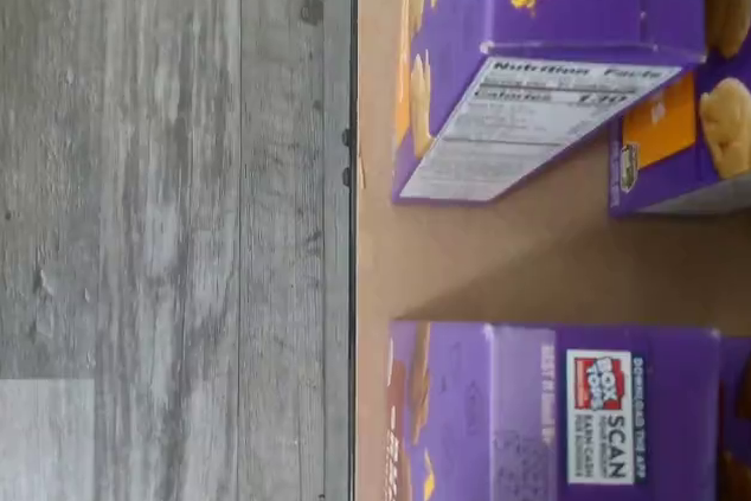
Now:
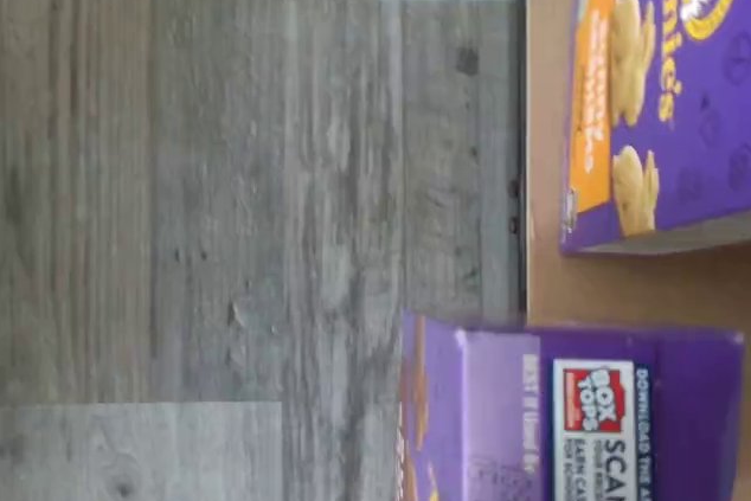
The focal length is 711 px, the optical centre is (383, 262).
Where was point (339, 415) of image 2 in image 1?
[161, 391]
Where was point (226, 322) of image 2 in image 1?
[32, 290]
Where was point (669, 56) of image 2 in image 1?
out of view
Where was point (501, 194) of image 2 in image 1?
[346, 152]
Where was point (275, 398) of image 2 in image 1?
[87, 374]
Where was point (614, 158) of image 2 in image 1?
[411, 75]
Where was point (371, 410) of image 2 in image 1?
[199, 386]
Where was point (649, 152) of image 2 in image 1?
[426, 51]
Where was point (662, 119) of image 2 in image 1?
[433, 6]
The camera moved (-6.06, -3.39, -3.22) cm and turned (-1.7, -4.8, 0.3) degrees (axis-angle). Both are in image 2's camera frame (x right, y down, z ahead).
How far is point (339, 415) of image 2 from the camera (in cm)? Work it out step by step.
Match in image 1: (161, 391)
Lens distortion: small
Corrected for the turn = (161, 391) rotated by (1.7, 4.8, -0.3) degrees = (226, 368)
Shift in x = 226 - 339 = -113 px
Pixels from centre = 226 - 383 = -157 px
Depth = (focal length * move right - pixels from centre * move ahead) / shift = (711 * (-6.06) - (-157) * (-3.22)) / (-113) = (-4308.66 - 505.54) / (-113) = -4814.2 / (-113) = 42.6 cm
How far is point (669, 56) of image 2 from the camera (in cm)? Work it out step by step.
Match in image 1: out of view, so can't triangulate
Depth by eye: about 23.3 cm
